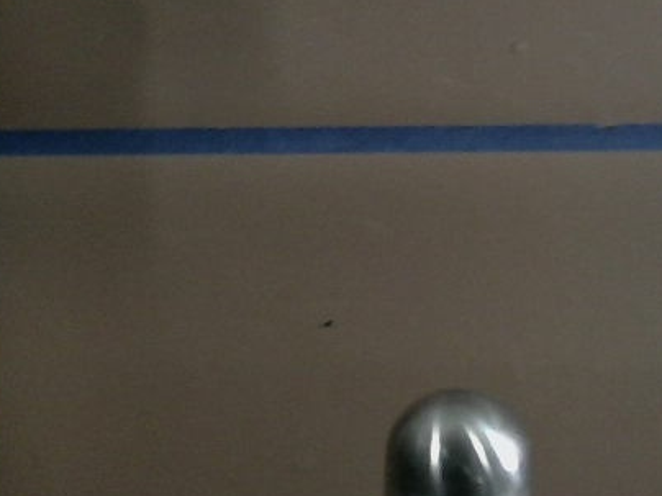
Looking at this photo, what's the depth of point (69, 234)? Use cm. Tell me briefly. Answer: From where the picture was taken, point (69, 234) is about 29.0 cm away.
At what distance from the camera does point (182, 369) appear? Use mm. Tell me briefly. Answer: The distance between the lens and point (182, 369) is 280 mm.
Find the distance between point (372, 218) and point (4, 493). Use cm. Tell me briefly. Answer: Measured point to point, point (372, 218) and point (4, 493) are 17.0 cm apart.
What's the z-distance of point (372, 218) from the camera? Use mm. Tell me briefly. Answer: Relative to the camera, point (372, 218) sits at a depth of 273 mm.
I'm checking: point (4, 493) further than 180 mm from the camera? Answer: Yes
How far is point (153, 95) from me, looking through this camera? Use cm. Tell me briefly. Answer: Relative to the camera, point (153, 95) sits at a depth of 28.8 cm.
